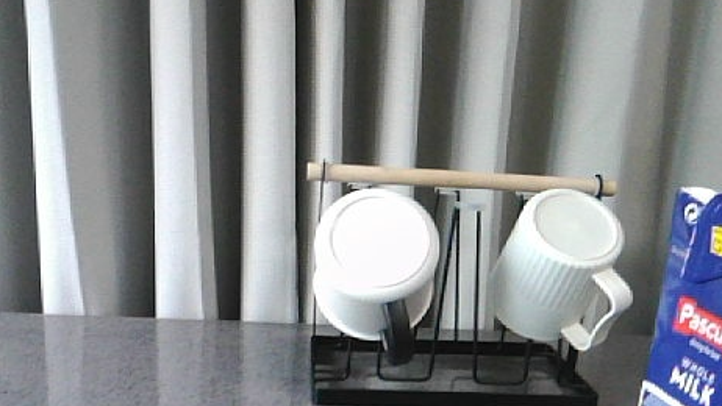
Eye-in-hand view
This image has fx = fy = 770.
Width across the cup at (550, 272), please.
9.7 cm

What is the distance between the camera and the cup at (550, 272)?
54.0 cm

